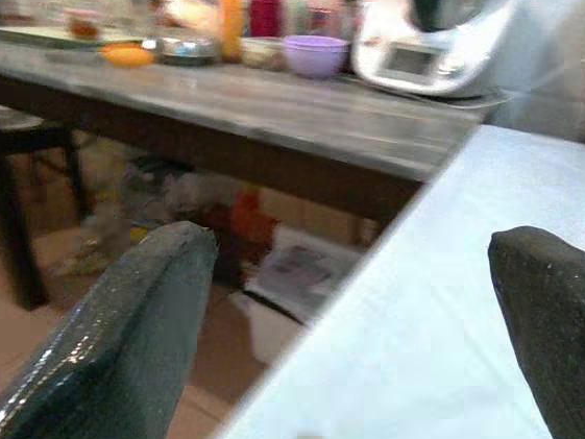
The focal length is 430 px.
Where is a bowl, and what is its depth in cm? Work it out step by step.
Position in the image: (315, 57)
Endpoints: (286, 56), (345, 56)
Size in pixels = 345 - 286 = 59 px
Actual size ~ 12.9 cm
Distance from the camera = focal length * actual size / size in pixels = 430 * 12.9 / 59 = 94.0 cm
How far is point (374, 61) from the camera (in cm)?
87.4
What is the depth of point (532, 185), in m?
0.473
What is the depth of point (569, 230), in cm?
36.7
